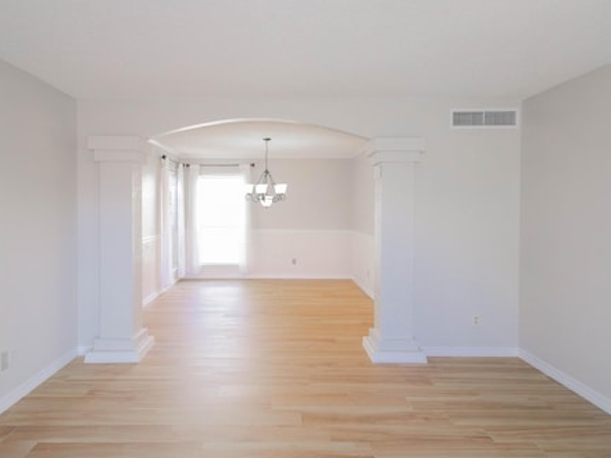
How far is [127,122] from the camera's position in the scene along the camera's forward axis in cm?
357

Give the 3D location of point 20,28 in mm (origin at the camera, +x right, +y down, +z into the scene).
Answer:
(-1626, -1144, 2113)

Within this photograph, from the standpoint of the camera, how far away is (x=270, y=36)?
2313mm

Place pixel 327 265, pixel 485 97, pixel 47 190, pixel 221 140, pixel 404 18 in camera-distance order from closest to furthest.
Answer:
pixel 404 18
pixel 47 190
pixel 485 97
pixel 221 140
pixel 327 265

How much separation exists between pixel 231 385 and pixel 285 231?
5180 mm

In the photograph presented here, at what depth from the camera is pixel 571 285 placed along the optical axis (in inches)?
131

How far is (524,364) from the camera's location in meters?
3.82

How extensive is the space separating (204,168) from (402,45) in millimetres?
6044

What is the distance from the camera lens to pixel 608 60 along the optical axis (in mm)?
2881

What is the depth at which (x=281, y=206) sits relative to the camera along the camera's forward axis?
27.0ft

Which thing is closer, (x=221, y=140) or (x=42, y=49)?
(x=42, y=49)

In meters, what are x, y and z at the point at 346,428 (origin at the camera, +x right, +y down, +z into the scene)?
(0.25, 1.29, 2.65)

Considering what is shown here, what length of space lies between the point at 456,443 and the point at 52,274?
3250 millimetres

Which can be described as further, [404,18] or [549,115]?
[549,115]

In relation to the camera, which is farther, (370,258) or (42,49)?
(370,258)

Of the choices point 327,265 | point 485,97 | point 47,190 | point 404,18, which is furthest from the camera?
point 327,265

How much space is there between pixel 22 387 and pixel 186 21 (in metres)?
2.85

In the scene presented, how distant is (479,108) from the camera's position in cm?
382

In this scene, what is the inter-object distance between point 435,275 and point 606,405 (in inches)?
58.3

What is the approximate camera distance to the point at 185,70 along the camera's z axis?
283cm

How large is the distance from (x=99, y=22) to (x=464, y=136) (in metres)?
3.16

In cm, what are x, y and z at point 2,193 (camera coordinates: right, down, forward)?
(-210, -25, 258)

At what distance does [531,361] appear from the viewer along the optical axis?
12.5 feet
